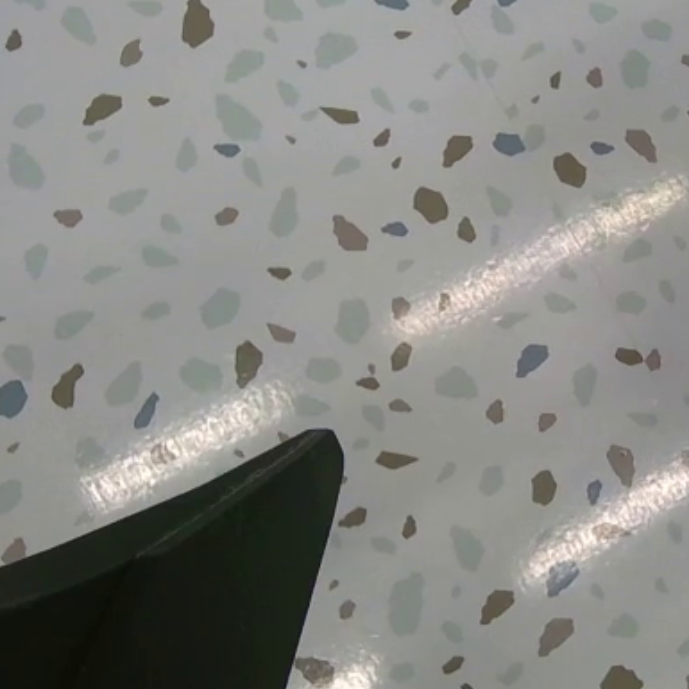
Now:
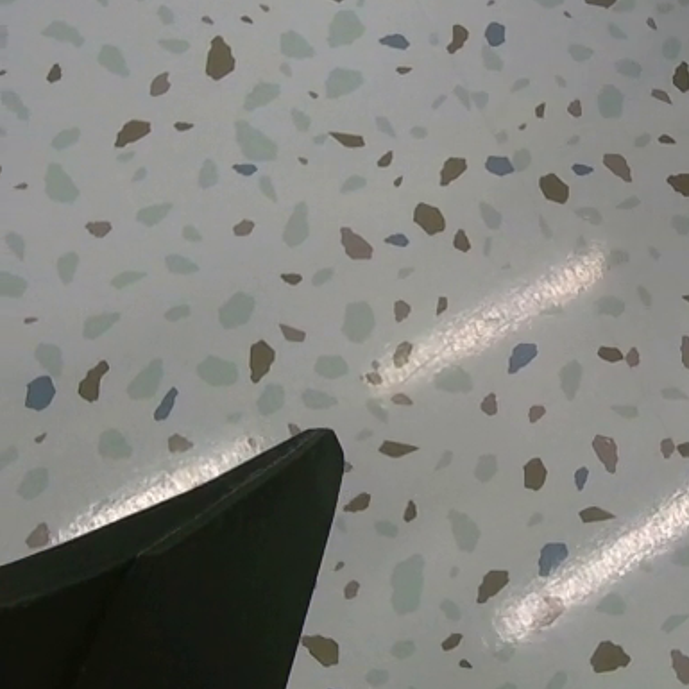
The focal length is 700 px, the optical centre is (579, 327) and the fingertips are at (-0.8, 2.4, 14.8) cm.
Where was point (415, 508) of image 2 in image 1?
[415, 523]
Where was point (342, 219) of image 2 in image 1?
[335, 205]
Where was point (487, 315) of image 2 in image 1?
[494, 314]
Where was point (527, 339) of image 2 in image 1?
[537, 339]
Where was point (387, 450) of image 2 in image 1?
[384, 461]
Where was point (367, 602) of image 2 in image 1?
[364, 622]
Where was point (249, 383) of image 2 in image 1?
[235, 388]
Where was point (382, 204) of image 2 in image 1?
[378, 189]
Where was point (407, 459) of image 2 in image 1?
[406, 470]
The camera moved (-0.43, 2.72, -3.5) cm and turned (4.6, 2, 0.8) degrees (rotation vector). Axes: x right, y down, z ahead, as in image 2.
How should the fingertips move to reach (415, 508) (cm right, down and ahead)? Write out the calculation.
Match in image 1: (415, 523)
Lens distortion: small
Without the rotation = (415, 523) rotated by (-4.6, -2, -0.8) degrees = (388, 590)
Parallax in y = 590 - 508 = 82 px
Pixels from centre = 590 - 327 = 263 px
Depth = (focal length * move down - pixels from centre * move ahead) / parallax = (700 * 2.72 - 263 * (-3.5)) / 82 = (1904 - (-920.5)) / 82 = 2824.5 / 82 = 34.4 cm
Right of the camera = (x - centre x) * depth / focal length = (415 - 579) * 34.4 / 700 = -8.1 cm
Down from the camera = (y - centre y) * depth / focal length = (508 - 327) * 34.4 / 700 = 8.9 cm
Offset = (right, down, depth) - fingertips = (-8.1, 8.9, 34.4) - (-0.8, 2.4, 14.8) = (-7.3, 6.5, 19.6) cm
Between the fingers? no
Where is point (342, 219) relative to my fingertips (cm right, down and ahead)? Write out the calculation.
Match in image 1: (335, 205)
Lens distortion: small
Without the rotation = (335, 205) rotated by (-4.6, -2, -0.8) degrees = (309, 265)
Parallax in y = 265 - 219 = 46 px
Pixels from centre = 265 - 327 = -62 px
Depth = (focal length * move down - pixels from centre * move ahead) / parallax = (700 * 2.72 - (-62) * (-3.5)) / 46 = (1904 - 217) / 46 = 1687 / 46 = 36.7 cm
Right of the camera = (x - centre x) * depth / focal length = (342 - 579) * 36.7 / 700 = -12.4 cm
Down from the camera = (y - centre y) * depth / focal length = (219 - 327) * 36.7 / 700 = -5.7 cm
Offset = (right, down, depth) - fingertips = (-12.4, -5.7, 36.7) - (-0.8, 2.4, 14.8) = (-11.6, -8.1, 21.9) cm
Between the fingers? no
